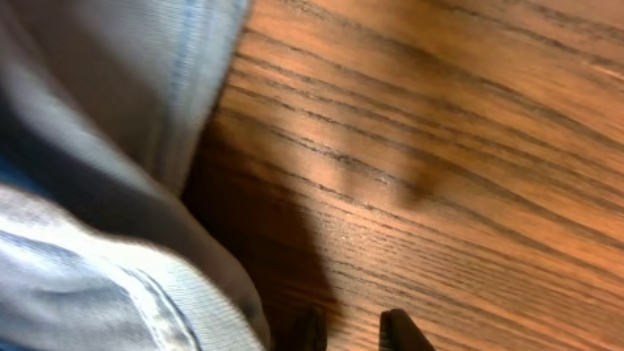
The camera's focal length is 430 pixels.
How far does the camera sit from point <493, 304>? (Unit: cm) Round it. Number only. 12
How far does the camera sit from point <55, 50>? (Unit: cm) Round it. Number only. 10
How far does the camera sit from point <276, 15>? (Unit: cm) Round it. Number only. 9
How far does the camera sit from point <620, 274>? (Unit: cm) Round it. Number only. 11
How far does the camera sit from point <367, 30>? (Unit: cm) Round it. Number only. 9
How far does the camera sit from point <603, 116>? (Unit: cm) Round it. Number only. 9
